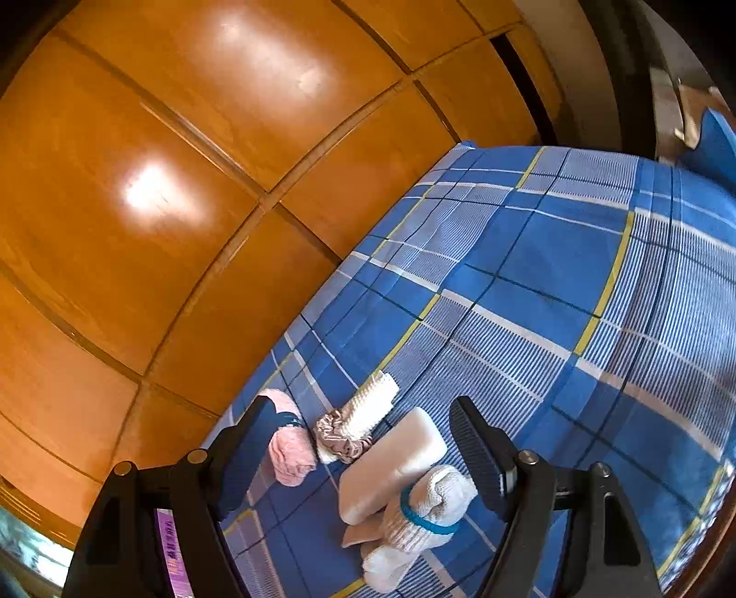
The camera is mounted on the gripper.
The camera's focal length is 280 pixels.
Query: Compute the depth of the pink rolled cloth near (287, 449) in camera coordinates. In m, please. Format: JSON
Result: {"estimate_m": 0.251}
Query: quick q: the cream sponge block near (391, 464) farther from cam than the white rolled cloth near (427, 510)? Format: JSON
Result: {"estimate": true}
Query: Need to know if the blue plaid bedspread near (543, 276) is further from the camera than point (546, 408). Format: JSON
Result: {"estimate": true}
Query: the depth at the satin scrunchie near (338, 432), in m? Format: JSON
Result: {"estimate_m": 0.230}
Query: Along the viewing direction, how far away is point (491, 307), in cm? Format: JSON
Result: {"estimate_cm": 23.9}
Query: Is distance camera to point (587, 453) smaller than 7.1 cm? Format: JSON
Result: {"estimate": false}
